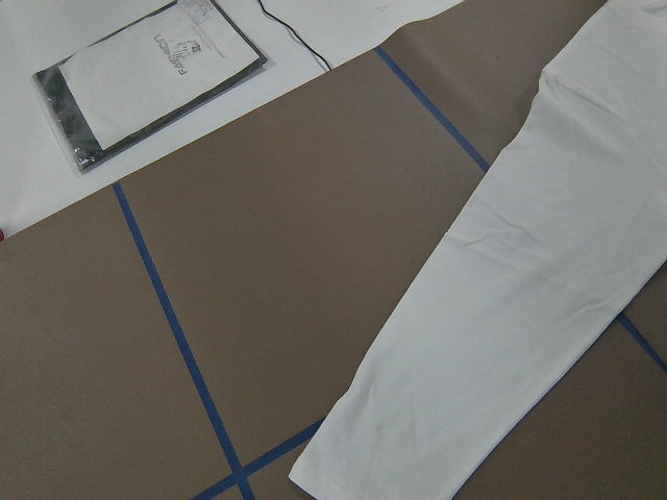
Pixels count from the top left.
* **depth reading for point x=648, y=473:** 42.2 centimeters.
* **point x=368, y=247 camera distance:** 54.9 centimeters.
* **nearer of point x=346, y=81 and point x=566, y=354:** Point x=566, y=354.
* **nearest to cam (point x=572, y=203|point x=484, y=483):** Point x=484, y=483.
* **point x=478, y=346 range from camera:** 48.7 centimeters.
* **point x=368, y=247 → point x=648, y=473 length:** 33.5 centimeters.
